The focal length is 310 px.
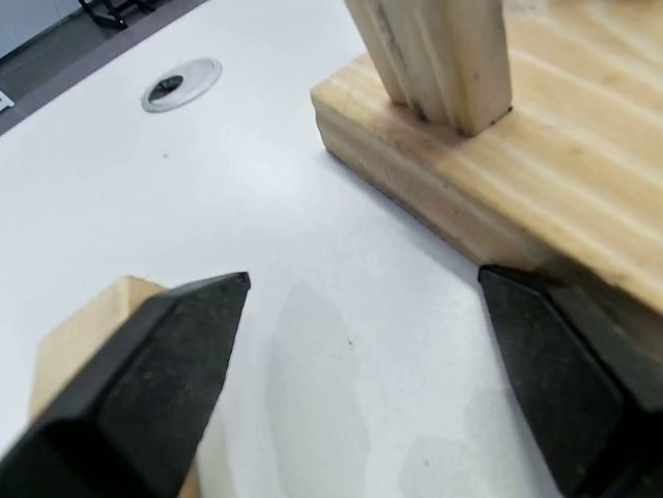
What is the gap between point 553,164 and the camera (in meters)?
0.08

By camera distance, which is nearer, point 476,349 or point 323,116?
point 476,349

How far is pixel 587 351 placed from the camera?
0.178ft

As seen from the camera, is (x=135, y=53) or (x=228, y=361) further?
(x=135, y=53)

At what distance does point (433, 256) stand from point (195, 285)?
0.250 feet

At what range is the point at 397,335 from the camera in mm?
99

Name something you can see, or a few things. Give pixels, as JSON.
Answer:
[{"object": "round cable grommet", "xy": [180, 83]}]

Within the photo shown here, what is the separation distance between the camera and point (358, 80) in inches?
4.95

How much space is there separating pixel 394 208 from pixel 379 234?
0.045 ft

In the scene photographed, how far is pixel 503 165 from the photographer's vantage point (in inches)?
3.36

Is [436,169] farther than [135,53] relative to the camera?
No

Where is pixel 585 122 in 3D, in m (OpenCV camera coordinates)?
(0.066, -0.039, 0.085)

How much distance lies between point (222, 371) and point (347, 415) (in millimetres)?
38

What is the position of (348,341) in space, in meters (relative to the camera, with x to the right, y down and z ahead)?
(0.002, 0.025, 0.101)

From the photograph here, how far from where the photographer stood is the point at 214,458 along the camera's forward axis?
94 millimetres

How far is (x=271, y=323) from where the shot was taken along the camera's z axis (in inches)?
4.41

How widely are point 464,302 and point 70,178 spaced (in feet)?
0.78

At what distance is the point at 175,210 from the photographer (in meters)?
0.16
